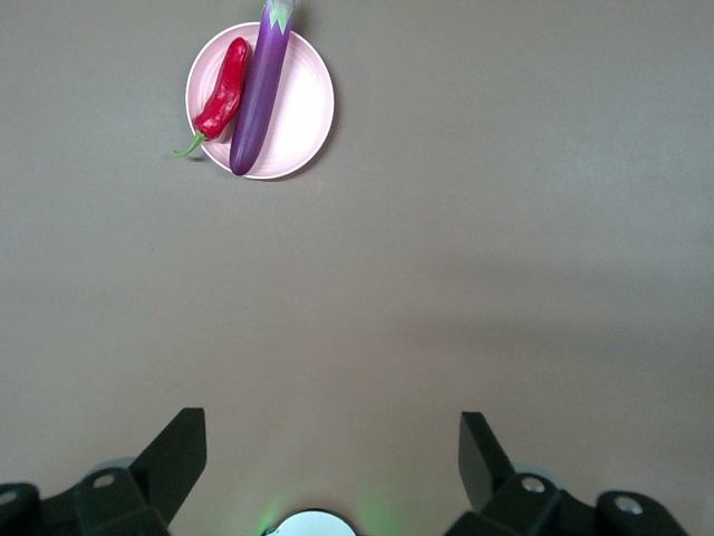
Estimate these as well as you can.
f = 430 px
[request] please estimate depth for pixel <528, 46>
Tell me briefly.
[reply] Approximately 57.1 cm.
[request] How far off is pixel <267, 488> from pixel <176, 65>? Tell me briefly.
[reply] Somewhere around 65.2 cm.
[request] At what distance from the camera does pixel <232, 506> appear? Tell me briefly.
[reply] 70.8 cm, roughly.
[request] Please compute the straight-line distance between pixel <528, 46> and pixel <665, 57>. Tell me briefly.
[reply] Roughly 18.2 cm.
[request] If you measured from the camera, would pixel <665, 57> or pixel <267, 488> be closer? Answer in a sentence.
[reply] Pretty sure it's pixel <665, 57>.
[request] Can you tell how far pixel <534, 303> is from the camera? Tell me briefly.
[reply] About 63.3 cm.
